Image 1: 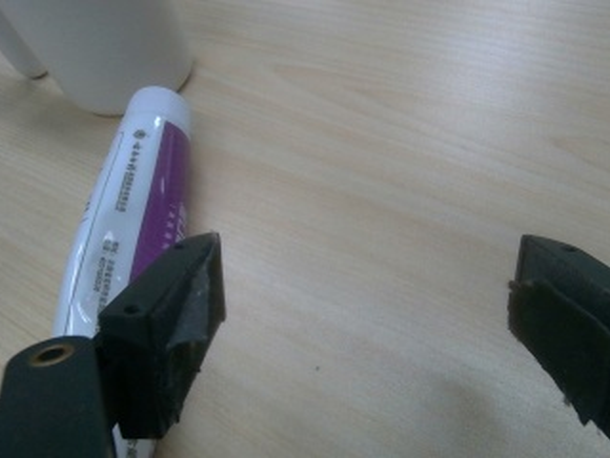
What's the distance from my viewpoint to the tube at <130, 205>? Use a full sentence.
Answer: The range from the camera to the tube at <130, 205> is 6 inches.
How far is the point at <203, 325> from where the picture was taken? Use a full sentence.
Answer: The estimated depth of the point at <203, 325> from the camera is 3 inches.
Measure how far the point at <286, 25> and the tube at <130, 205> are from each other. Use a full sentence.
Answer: Taking depth into account, the point at <286, 25> and the tube at <130, 205> are 6 inches apart.
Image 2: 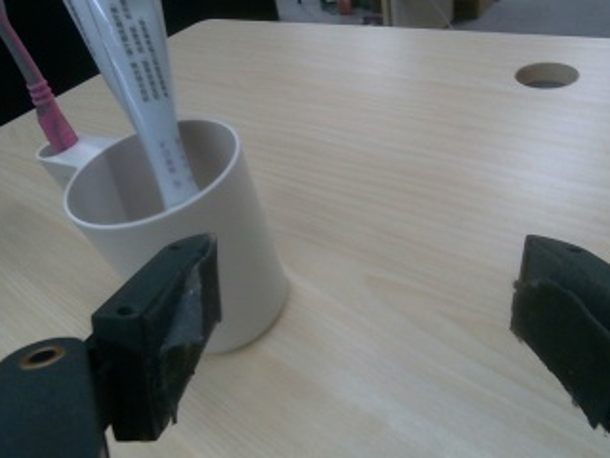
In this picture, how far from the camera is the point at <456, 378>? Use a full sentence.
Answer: The z-distance from the camera to the point at <456, 378> is 7 inches.
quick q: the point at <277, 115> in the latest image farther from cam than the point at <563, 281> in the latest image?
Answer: yes
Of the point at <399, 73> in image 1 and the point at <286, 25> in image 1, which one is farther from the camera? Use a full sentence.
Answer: Seen from the camera, of the point at <286, 25> in image 1 and the point at <399, 73> in image 1 the further one is the point at <286, 25> in image 1.
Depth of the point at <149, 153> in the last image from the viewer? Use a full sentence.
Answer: The point at <149, 153> in the last image is at a depth of 7 inches.
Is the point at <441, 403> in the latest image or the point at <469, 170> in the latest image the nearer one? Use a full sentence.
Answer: Between the point at <441, 403> in the latest image and the point at <469, 170> in the latest image, the one more in the foreground is the point at <441, 403> in the latest image.
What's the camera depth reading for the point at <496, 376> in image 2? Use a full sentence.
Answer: The distance between the camera and the point at <496, 376> in image 2 comes out to 7 inches.
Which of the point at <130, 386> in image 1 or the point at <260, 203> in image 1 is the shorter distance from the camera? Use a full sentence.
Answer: The nearer to the camera, of the point at <130, 386> in image 1 and the point at <260, 203> in image 1, is the point at <130, 386> in image 1.
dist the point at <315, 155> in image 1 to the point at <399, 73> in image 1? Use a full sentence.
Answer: The estimated distance from the point at <399, 73> in image 1 to the point at <315, 155> in image 1 is 3 inches.
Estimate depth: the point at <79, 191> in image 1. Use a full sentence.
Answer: The image puts the point at <79, 191> in image 1 at a depth of 8 inches.
